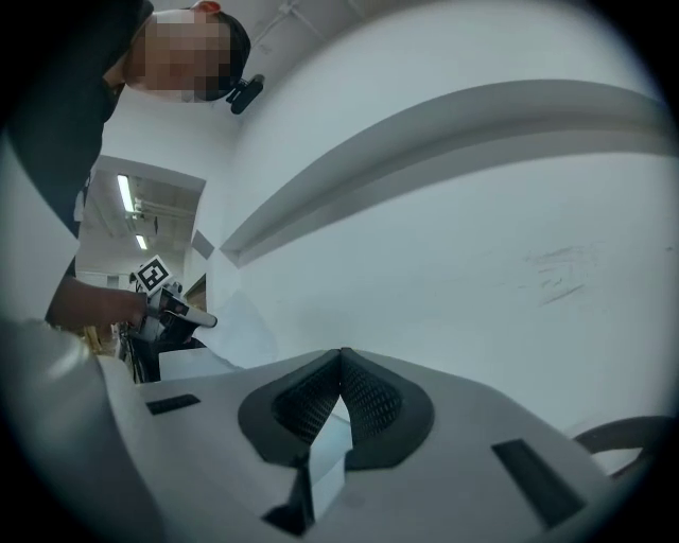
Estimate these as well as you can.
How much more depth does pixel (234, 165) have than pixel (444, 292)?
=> approximately 73.2 centimetres
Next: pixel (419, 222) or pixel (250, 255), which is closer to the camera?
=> pixel (419, 222)
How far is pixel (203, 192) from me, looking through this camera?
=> approximately 107.3 centimetres
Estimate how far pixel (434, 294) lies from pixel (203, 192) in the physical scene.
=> approximately 177.9 centimetres
